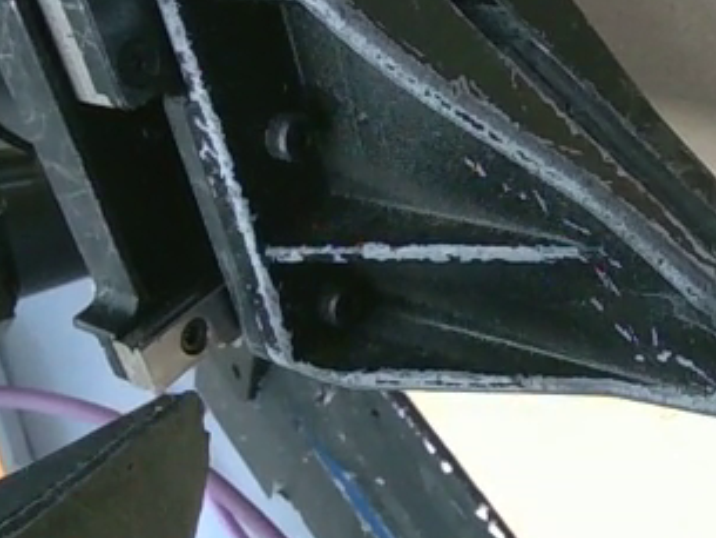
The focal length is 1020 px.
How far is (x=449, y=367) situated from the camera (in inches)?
6.03

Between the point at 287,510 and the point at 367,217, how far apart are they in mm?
299

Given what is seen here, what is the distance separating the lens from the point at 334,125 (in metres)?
0.15

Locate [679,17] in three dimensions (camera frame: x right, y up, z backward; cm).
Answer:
(5.9, 4.6, -18.2)

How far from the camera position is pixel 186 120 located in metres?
0.14

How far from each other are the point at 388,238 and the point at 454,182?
13 mm

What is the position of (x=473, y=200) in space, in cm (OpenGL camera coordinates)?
(1.6, 0.9, -14.1)

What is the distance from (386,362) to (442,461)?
0.524 feet

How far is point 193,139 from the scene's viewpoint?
144 mm

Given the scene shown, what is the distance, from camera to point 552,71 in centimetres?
13.2

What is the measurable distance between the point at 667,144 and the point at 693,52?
0.06m

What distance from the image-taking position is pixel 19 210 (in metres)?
0.38

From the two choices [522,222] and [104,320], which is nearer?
[522,222]

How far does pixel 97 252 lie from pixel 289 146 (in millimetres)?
33

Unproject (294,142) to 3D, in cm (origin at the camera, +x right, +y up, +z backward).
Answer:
(-0.8, 1.8, -14.6)

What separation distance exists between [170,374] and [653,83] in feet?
0.34

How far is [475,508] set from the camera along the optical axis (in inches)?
11.84

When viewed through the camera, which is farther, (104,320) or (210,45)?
(104,320)

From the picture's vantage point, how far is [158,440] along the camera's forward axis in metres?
0.13

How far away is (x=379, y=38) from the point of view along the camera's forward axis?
0.12m
